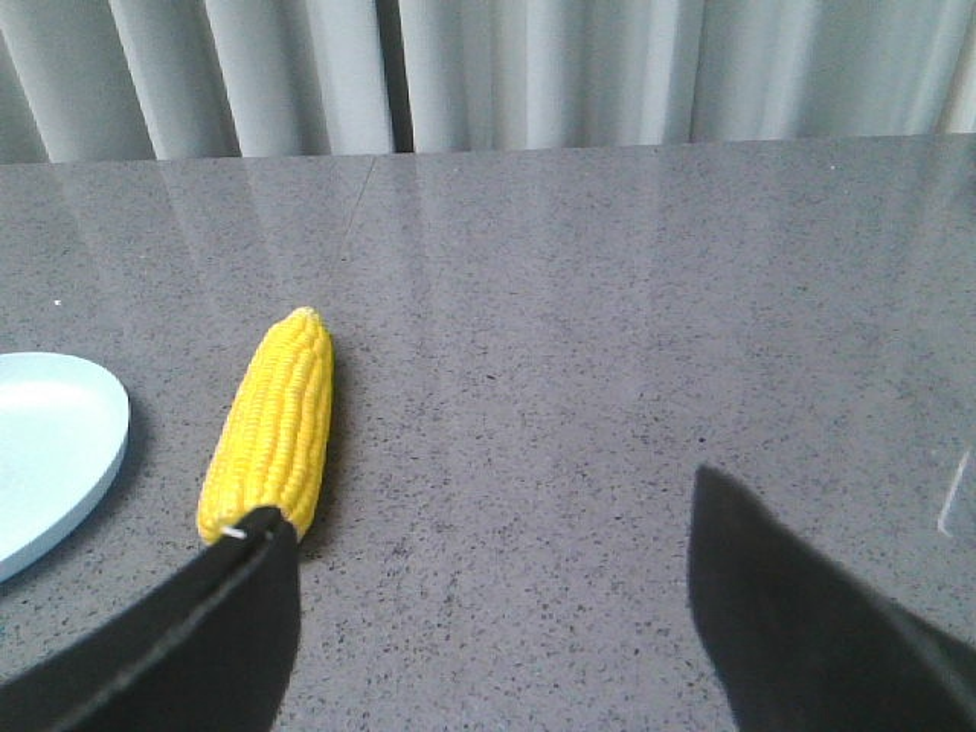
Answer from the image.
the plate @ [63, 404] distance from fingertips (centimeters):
40.1
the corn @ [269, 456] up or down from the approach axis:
down
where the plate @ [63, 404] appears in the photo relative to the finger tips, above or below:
above
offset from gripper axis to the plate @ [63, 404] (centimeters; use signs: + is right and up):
(-24.6, -11.2)
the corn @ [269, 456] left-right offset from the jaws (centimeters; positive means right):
-10.1
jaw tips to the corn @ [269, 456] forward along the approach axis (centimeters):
20.1
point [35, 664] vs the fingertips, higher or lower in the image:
lower
